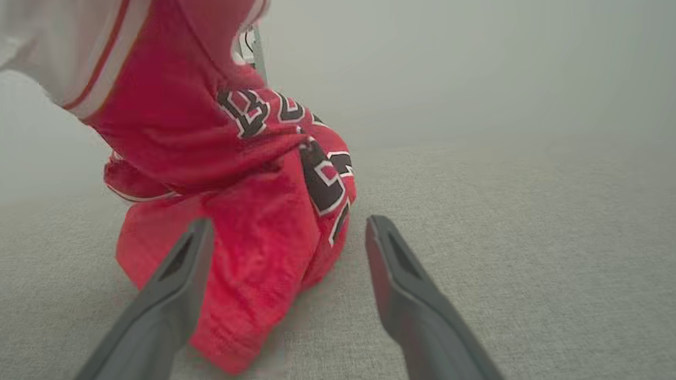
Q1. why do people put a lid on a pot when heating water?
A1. It traps heat so the water boils sooner.

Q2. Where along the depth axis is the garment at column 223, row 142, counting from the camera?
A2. around 0.195 m

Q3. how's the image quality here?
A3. hazy, low contrast

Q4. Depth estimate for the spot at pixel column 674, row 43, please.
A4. around 0.711 m

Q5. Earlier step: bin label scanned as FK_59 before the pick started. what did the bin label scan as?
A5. FK_59

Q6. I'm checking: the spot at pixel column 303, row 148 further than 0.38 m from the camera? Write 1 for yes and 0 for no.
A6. 0

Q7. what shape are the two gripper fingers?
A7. long and tapered

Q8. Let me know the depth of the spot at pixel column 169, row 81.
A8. around 0.160 m

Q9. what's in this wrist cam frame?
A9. A crumpled red jersey-like garment with black, white-outlined lettering sits by two dark gripper fingers over a plain grey surface.

